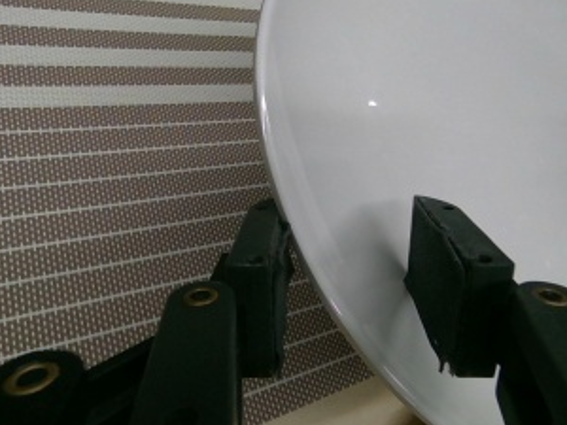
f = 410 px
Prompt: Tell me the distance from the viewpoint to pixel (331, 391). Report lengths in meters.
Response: 0.178 m.

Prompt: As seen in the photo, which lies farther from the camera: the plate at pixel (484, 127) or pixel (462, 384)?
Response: The plate at pixel (484, 127).

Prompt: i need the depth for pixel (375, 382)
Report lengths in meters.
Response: 0.186 m.

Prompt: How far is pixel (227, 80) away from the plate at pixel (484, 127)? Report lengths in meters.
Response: 0.139 m.

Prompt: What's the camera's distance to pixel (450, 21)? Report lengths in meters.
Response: 0.143 m.

